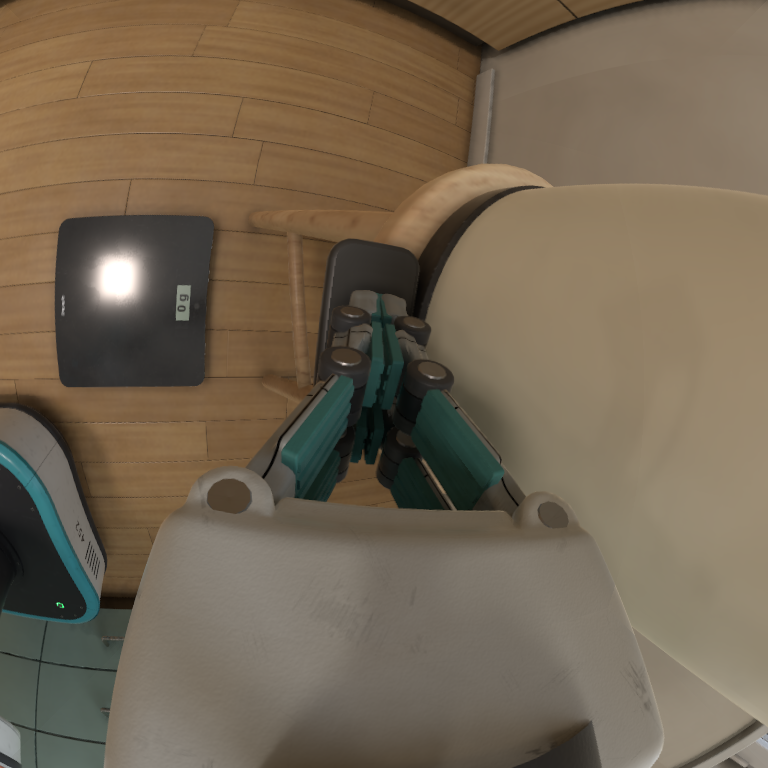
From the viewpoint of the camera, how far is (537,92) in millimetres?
451

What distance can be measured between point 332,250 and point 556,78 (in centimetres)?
71.4

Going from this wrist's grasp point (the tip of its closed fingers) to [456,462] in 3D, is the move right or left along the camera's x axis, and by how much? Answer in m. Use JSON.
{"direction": "right", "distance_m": 0.024}

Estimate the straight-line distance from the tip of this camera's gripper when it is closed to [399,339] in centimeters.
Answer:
3.8

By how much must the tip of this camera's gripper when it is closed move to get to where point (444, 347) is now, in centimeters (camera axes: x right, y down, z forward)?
(3.6, -0.5, 1.1)

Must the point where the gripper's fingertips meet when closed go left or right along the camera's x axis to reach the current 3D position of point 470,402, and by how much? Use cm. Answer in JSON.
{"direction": "right", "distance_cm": 4.5}

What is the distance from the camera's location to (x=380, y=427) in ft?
0.380

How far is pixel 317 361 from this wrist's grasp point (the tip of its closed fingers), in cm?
3.4

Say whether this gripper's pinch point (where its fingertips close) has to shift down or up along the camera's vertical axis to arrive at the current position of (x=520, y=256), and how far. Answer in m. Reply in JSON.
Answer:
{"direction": "up", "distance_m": 0.041}

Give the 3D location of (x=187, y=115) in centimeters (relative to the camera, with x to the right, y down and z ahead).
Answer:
(-34.8, -47.5, 37.5)

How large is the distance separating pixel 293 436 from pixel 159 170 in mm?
623

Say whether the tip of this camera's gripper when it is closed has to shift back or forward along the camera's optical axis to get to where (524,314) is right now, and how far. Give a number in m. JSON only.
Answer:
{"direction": "back", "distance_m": 0.030}

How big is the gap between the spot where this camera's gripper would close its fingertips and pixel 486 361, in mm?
51

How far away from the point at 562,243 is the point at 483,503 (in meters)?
0.104

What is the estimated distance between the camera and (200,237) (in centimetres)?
45.7

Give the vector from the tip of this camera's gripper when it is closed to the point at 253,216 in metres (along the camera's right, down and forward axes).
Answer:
(-0.213, -0.268, 0.330)

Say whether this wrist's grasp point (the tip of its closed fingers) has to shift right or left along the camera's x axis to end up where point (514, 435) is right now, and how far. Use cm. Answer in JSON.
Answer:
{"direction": "right", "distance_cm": 5.8}

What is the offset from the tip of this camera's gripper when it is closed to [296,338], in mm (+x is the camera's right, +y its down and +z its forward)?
(-111, -48, 284)

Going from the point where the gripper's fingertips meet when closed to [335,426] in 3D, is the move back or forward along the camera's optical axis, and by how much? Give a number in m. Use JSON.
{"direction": "back", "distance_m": 0.066}

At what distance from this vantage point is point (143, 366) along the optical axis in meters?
0.475
